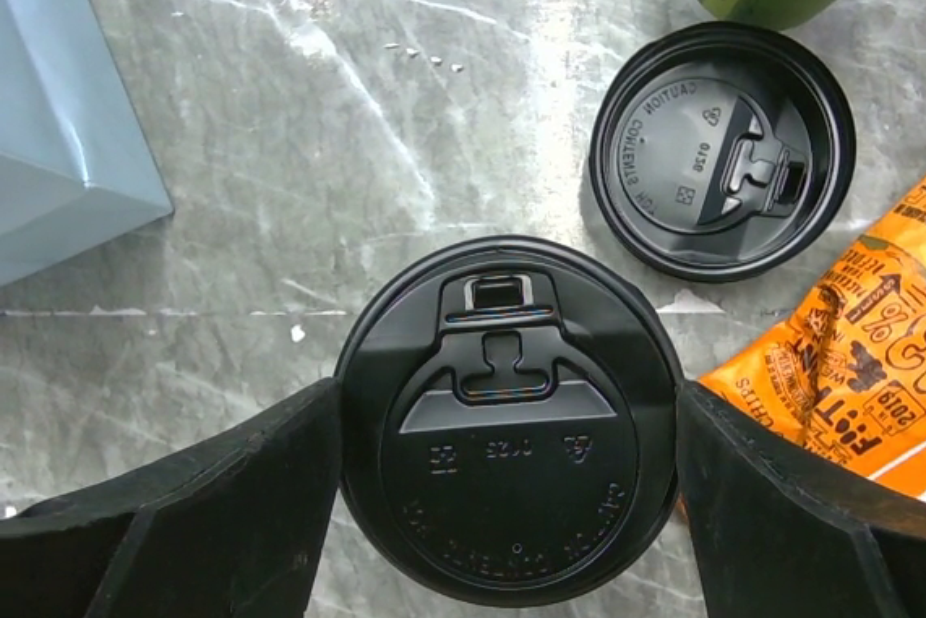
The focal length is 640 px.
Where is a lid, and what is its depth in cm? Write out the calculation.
Location: (722, 163)
Edges: (677, 274), (768, 31)
Size in pixels = √((768 - 677)² + (274 - 31)²) = 259 px
Real size ≈ 9.3 cm
Distance = focal length × real size / size in pixels = 640 × 9.3 / 259 = 23.0 cm
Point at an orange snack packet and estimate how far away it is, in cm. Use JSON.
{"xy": [899, 373], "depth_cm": 22.0}
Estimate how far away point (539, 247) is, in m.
0.146
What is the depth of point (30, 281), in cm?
26.5
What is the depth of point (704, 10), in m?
0.264
